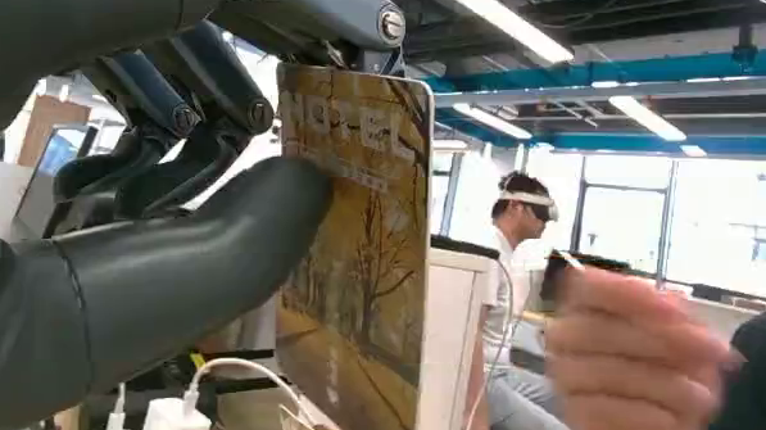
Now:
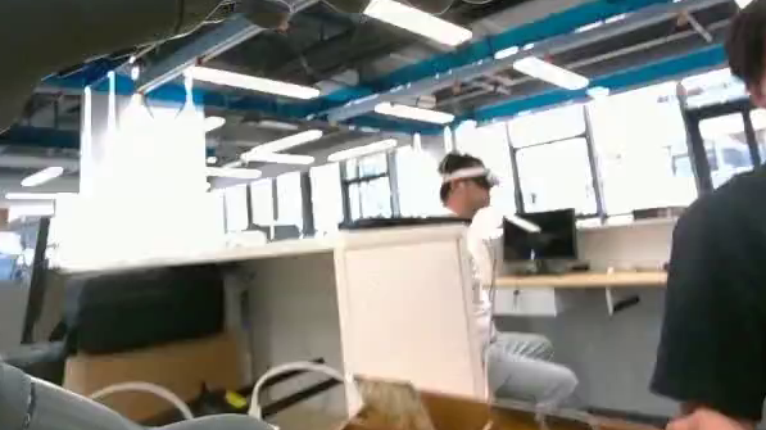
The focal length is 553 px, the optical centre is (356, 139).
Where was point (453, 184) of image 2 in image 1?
[511, 204]
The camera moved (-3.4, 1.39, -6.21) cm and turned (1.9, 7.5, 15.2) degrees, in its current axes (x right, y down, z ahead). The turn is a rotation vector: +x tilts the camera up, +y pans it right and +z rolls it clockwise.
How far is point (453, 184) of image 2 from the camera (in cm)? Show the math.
In image 1: (511, 204)
Lens distortion: small
Corrected for the turn = (511, 204) rotated by (-1.9, -7.5, -15.2) degrees = (450, 188)
Disparity in y = 188 - 184 = 4 px, too small to triangulate
Depth ≈ 204.2 cm
